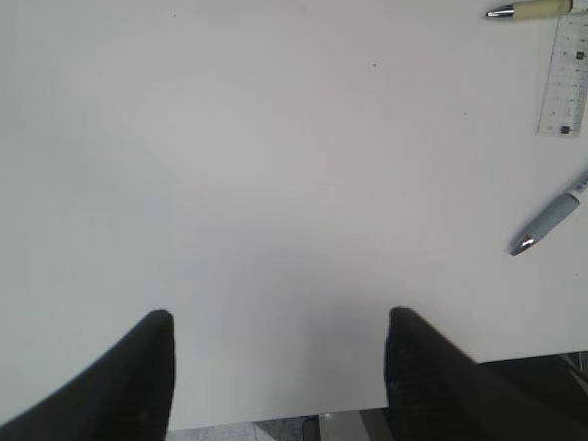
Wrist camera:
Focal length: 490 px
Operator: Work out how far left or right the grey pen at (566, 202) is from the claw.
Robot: Close to 19.9 cm right.
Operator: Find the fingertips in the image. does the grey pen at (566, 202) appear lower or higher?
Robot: The grey pen at (566, 202) is higher in the image.
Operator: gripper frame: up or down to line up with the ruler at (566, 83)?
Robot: It's up in the gripper's frame.
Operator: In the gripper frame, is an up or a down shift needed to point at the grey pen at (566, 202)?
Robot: Move the gripper down.
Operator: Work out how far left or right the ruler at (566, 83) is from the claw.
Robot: Close to 20.1 cm right.
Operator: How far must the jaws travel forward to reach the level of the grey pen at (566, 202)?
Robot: Roughly 21.8 cm ahead of the tips.
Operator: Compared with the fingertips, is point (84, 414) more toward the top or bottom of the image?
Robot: Point (84, 414) is nearer the bottom of the image than the fingertips.
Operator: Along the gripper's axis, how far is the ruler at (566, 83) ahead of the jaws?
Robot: 25.1 cm along the approach axis.
